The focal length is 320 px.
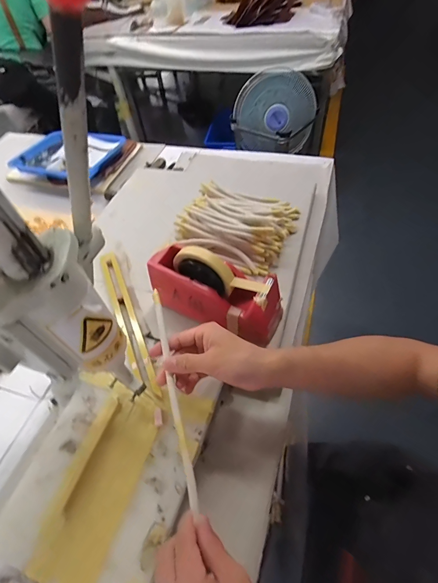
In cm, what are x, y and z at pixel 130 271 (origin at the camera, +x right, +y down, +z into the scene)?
(-16.6, -3.8, 58.8)

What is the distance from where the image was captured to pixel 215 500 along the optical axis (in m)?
0.407

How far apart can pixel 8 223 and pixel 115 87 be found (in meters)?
2.018

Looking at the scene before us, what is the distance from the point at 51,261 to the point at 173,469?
0.956ft

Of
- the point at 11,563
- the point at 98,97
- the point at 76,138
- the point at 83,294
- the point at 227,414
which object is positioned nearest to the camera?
the point at 76,138

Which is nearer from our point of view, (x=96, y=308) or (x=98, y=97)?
(x=96, y=308)

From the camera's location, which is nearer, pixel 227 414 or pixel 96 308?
pixel 96 308

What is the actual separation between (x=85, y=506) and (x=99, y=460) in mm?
48

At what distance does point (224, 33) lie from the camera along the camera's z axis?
5.182 feet

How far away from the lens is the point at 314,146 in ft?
5.720

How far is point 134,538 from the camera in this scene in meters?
0.347

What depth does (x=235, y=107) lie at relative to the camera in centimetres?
157.5

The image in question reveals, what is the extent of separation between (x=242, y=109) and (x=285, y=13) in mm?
526

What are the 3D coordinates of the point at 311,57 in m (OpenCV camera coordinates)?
(0.440, -1.114, 1.501)

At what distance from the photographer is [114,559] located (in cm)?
34.0

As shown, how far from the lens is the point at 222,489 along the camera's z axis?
41.4 cm

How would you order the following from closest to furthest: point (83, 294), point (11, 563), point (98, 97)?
point (83, 294), point (11, 563), point (98, 97)

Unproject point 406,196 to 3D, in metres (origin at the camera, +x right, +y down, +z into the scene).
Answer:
(0.787, -0.401, 1.327)

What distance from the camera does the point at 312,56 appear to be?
1492mm

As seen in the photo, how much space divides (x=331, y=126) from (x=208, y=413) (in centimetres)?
245.0

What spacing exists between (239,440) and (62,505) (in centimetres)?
23.1

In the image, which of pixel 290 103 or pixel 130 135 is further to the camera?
pixel 130 135

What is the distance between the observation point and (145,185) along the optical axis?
2.469 feet
